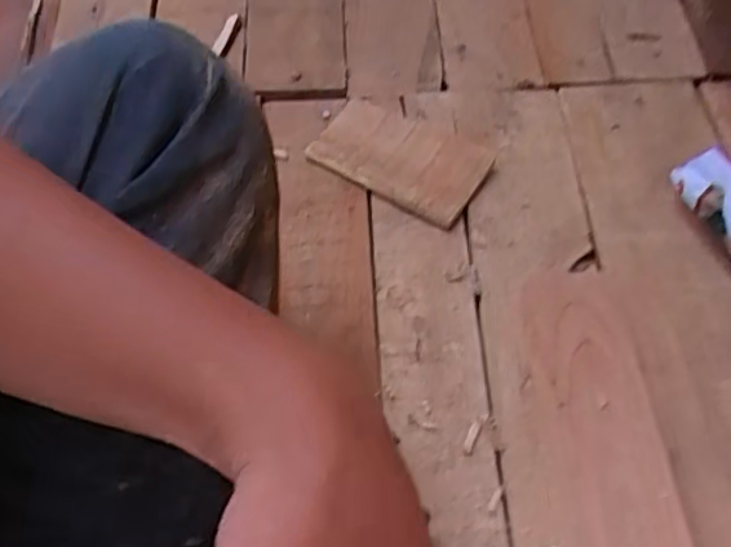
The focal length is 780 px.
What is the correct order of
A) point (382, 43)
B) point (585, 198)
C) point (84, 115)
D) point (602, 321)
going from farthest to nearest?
1. point (382, 43)
2. point (585, 198)
3. point (602, 321)
4. point (84, 115)

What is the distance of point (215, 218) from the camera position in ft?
1.125

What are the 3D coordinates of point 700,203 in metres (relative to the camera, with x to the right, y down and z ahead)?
(0.236, -0.050, 0.548)

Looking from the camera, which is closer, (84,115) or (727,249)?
(84,115)

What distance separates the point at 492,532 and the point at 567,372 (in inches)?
4.24

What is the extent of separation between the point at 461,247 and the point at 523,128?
0.419 ft

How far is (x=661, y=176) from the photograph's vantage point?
603 millimetres

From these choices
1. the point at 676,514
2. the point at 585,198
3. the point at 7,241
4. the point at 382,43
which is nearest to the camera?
the point at 7,241

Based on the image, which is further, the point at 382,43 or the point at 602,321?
the point at 382,43

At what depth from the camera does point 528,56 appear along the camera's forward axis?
643 millimetres

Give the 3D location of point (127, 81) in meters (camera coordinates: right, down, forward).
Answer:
(-0.098, -0.079, 0.321)

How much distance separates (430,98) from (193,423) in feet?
1.599

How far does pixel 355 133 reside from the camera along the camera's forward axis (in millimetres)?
616

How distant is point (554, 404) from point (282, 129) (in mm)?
299

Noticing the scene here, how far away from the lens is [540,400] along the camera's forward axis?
1.615 feet

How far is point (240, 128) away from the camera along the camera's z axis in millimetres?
347

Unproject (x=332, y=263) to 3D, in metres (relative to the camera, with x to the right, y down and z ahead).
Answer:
(-0.024, -0.007, 0.564)

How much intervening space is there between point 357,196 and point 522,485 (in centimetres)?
24.1

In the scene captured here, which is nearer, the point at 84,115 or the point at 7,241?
the point at 7,241

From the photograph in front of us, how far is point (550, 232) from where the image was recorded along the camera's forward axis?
0.580 meters

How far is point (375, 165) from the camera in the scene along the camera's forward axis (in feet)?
1.997

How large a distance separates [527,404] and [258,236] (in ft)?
0.731

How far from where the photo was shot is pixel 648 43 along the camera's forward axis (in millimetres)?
681
